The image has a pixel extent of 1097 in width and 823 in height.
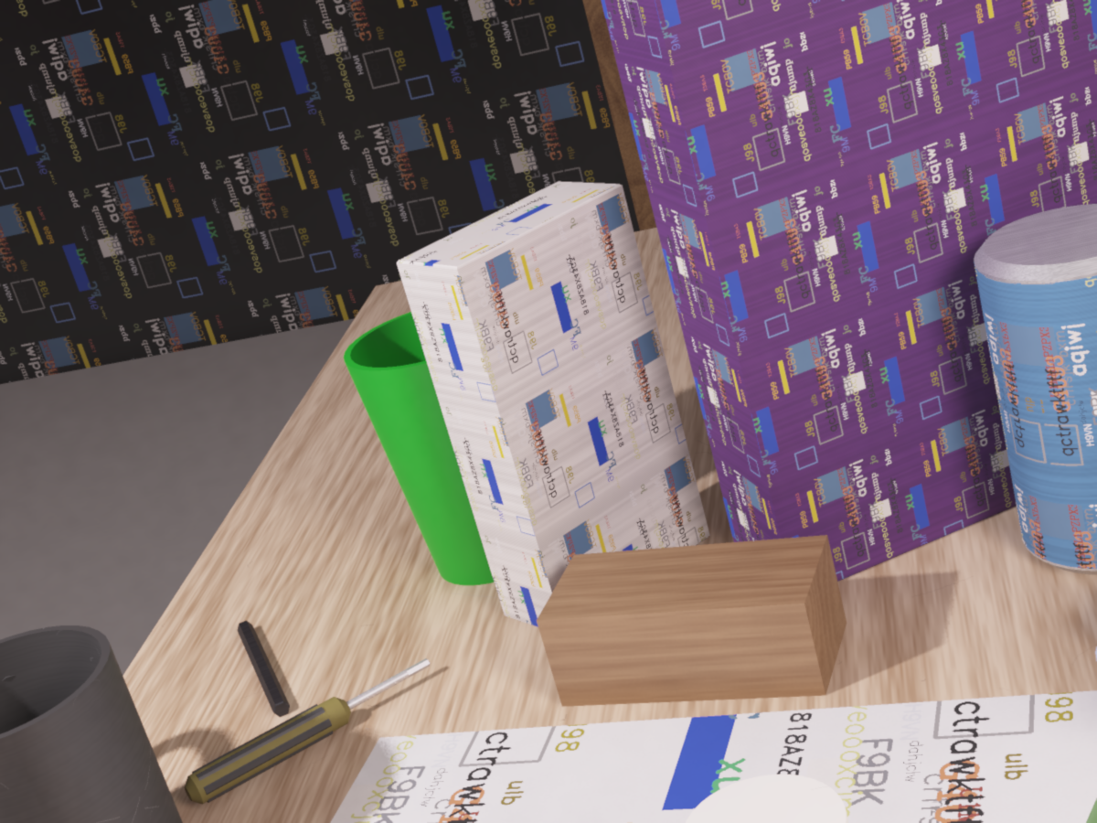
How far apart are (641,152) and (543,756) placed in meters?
0.226

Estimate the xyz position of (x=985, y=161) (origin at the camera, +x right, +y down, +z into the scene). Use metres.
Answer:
(0.162, -0.093, 0.645)

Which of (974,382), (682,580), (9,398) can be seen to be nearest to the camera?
(682,580)

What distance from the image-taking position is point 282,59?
3.342 m

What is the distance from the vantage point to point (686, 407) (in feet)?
2.866

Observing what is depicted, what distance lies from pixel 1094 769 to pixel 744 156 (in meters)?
0.236

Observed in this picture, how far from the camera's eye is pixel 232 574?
829mm

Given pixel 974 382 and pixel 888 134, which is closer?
pixel 888 134

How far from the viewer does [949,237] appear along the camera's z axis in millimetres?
649

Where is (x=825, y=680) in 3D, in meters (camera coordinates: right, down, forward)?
(0.097, 0.094, 0.609)

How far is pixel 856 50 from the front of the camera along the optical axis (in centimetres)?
61.5

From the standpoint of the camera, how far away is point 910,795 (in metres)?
0.544

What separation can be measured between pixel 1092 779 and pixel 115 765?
0.311 metres

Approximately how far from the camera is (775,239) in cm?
62.5

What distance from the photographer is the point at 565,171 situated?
3330 mm

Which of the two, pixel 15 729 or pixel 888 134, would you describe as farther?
pixel 888 134

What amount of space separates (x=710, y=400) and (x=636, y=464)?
0.045 metres

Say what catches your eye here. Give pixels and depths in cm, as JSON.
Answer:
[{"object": "box", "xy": [554, 388], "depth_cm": 67.1}]
